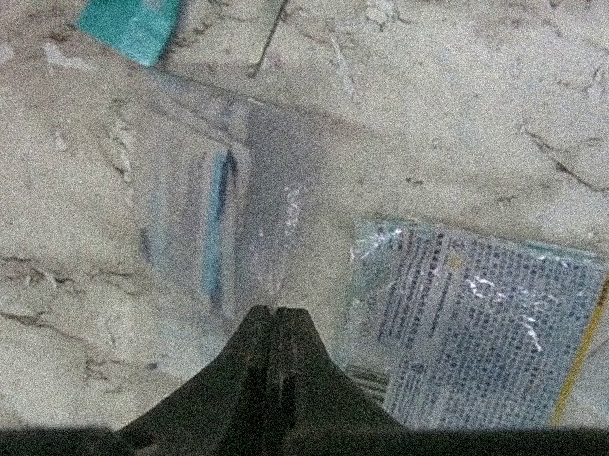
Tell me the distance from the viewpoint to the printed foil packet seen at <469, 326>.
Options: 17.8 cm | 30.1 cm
17.8 cm
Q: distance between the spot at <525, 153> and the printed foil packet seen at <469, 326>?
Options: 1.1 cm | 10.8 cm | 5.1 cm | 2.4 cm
5.1 cm
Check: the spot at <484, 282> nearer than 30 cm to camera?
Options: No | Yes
Yes
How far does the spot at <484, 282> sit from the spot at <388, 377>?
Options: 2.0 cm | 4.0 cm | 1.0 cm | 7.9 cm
4.0 cm
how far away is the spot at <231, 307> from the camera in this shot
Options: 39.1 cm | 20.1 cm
20.1 cm
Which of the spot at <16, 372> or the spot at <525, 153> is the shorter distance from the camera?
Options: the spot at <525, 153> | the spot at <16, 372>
the spot at <525, 153>
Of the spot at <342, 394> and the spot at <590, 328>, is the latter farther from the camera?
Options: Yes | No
Yes
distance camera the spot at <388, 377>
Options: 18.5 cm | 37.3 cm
18.5 cm
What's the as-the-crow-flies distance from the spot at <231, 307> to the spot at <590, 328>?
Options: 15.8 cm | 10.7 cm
10.7 cm
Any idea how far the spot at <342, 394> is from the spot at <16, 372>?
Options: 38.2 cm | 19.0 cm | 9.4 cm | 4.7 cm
19.0 cm
